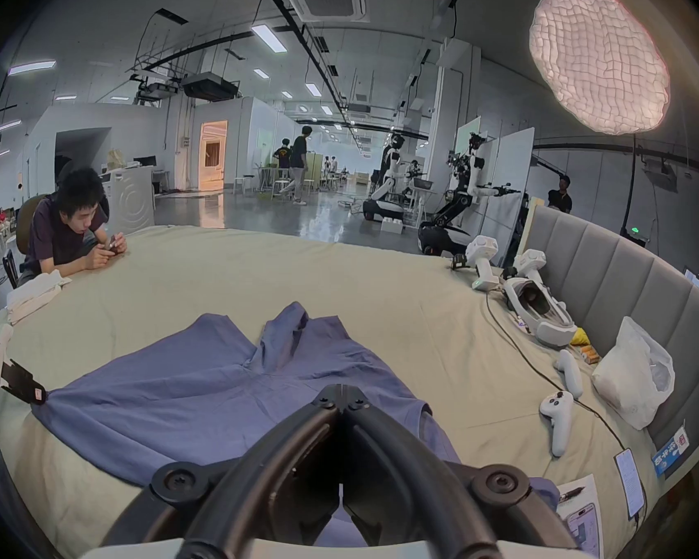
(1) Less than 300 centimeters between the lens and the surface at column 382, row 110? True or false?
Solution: False.
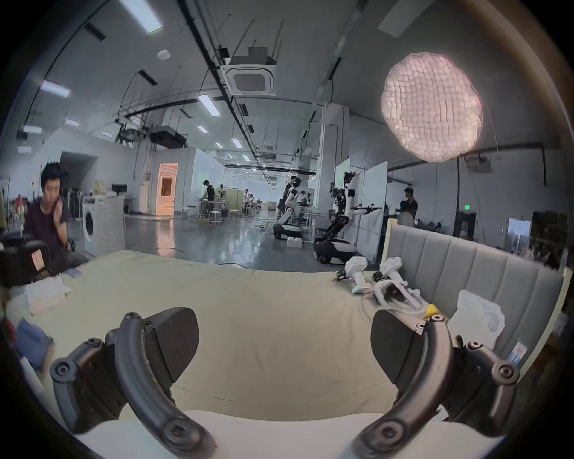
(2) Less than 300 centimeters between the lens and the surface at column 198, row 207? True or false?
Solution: False.
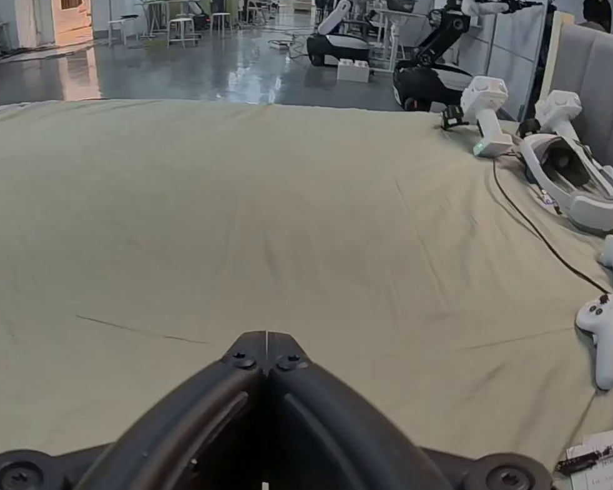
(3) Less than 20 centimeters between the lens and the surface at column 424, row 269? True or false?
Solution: False.
